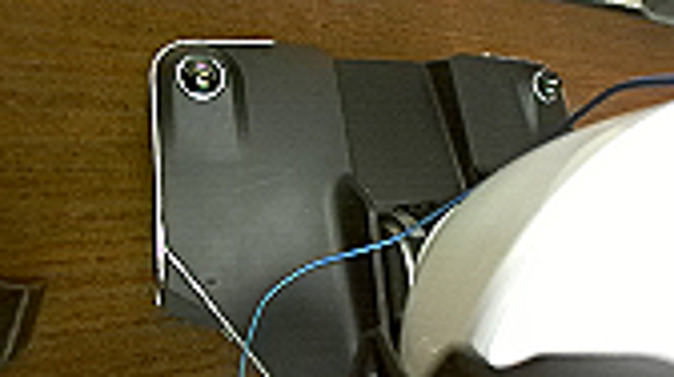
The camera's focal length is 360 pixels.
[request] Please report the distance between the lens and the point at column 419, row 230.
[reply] Roughly 37.2 cm from the viewpoint.
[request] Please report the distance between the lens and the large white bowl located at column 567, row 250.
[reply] Roughly 12.8 cm from the viewpoint.
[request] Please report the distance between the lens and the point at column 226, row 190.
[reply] Roughly 41.5 cm from the viewpoint.
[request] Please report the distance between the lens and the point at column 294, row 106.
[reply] Roughly 46.5 cm from the viewpoint.
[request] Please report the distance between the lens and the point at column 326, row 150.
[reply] Roughly 46.1 cm from the viewpoint.
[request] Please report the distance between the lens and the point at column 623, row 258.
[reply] Roughly 13.8 cm from the viewpoint.
